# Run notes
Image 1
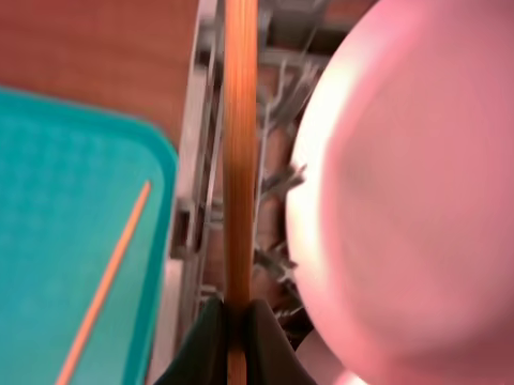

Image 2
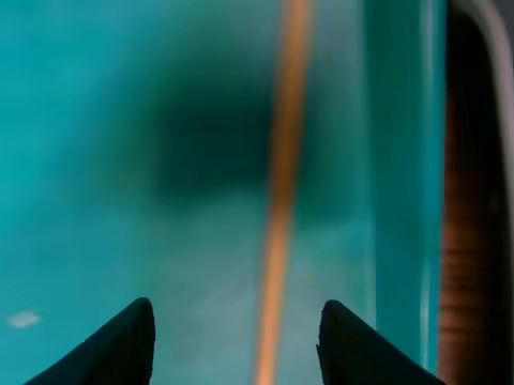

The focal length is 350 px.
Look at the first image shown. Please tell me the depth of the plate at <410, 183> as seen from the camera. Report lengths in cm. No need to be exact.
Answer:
About 17 cm.
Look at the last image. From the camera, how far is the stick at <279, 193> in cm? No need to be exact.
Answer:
About 13 cm.
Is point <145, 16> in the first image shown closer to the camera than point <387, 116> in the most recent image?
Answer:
No.
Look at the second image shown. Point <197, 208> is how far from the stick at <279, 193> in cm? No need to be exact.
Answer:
About 3 cm.
